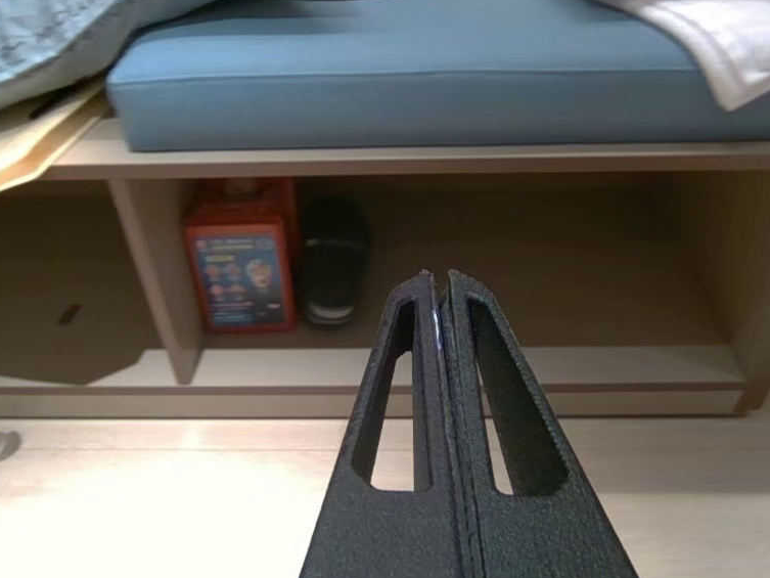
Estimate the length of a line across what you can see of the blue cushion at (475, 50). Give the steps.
Actual size ≈ 56.8 cm
Edge pixels: (122, 57), (682, 47)
Apparent size = √((682 - 122)² + (57 - 47)²) = 560 px
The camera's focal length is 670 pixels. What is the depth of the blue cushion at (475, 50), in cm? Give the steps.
Depth = focal length · actual size / apparent size = 670 · 56.8 / 560 = 68.0 cm
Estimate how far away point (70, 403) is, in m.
0.969
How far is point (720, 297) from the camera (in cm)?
98.5
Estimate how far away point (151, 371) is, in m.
0.965
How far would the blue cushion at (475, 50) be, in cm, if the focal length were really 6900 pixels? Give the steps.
Depth = focal length · actual size / apparent size = 6900 · 56.8 / 560 = 699.9 cm
